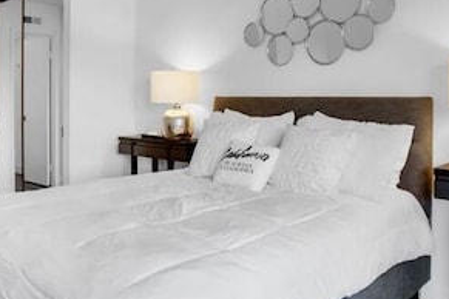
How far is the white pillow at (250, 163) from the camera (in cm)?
284.4
